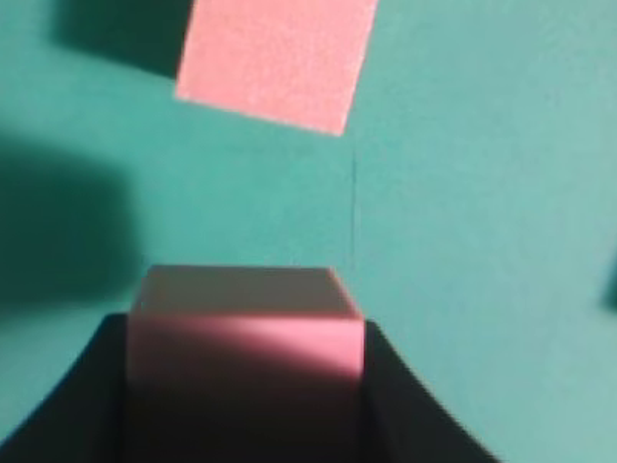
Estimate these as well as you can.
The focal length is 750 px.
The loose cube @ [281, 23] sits 125 mm from the camera.
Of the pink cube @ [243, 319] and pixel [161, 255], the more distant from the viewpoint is pixel [161, 255].
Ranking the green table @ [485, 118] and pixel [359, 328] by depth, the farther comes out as the green table @ [485, 118].
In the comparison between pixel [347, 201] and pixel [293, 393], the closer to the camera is pixel [293, 393].
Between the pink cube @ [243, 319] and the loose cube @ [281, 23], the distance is 55 mm.
